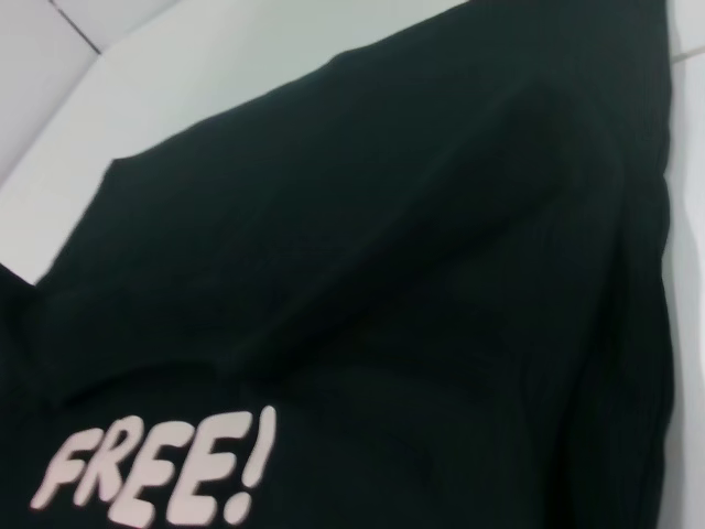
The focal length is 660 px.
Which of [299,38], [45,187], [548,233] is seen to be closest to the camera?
[548,233]

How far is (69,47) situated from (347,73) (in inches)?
28.93

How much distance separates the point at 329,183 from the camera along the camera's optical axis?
422mm

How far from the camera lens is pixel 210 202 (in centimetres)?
49.9

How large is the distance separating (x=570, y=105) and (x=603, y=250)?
3.96 inches

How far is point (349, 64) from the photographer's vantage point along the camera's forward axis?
1.717ft

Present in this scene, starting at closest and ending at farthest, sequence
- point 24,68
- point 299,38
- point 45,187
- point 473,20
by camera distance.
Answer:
1. point 473,20
2. point 299,38
3. point 45,187
4. point 24,68

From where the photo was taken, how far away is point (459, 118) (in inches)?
15.37

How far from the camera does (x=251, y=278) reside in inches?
15.33

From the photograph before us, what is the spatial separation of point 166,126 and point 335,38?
21.3 centimetres

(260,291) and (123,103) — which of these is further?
(123,103)

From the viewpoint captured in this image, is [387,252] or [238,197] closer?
[387,252]

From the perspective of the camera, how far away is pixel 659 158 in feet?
0.946

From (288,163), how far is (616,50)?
22.1 centimetres

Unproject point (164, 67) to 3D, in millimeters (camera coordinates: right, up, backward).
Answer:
(-243, 250, -842)

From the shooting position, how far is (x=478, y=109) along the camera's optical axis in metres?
0.383

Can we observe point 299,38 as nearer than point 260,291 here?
No

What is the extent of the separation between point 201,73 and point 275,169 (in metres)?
0.328

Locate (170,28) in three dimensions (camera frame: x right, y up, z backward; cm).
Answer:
(-26.9, 34.0, -95.8)

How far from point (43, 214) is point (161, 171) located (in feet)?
0.711

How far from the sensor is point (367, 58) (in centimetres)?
51.1

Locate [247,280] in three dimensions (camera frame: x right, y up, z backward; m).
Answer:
(-0.065, -0.008, -0.389)

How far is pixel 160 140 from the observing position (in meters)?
0.675
